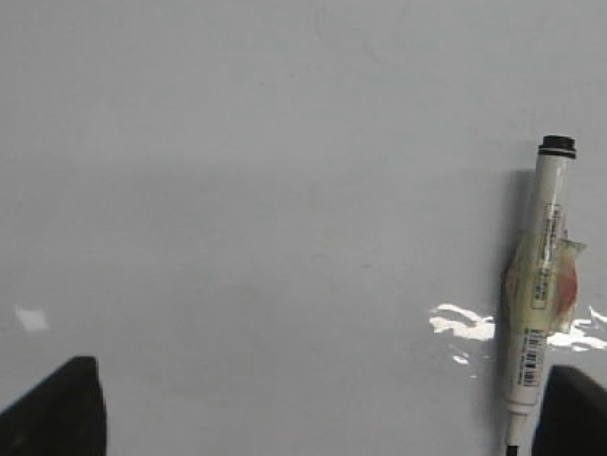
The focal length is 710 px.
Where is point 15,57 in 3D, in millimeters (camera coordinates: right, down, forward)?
(-133, -79, 335)

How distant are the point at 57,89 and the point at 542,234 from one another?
22.6cm

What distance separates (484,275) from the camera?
32.0cm

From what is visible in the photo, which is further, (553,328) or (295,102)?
(295,102)

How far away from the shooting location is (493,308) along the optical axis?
320 millimetres

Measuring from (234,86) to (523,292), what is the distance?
0.516 feet

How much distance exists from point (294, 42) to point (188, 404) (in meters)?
0.171

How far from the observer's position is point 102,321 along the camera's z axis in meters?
0.331

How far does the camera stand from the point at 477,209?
321 mm

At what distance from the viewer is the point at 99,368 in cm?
33.0

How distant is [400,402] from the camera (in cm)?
32.1

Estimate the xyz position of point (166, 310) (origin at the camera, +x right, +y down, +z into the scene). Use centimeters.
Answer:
(-6.2, 3.7, 32.9)

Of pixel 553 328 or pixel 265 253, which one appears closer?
pixel 553 328

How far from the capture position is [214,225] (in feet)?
1.077

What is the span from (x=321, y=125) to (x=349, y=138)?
0.014m

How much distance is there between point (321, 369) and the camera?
32.3 centimetres

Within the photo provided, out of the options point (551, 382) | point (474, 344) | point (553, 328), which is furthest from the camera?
point (474, 344)

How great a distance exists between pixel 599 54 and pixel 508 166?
6.4cm

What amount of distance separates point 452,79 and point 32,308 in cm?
21.7

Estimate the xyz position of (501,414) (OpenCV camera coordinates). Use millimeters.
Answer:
(88, 82, 318)

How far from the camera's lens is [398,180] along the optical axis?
1.060ft

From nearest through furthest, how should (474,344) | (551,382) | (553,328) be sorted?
1. (551,382)
2. (553,328)
3. (474,344)
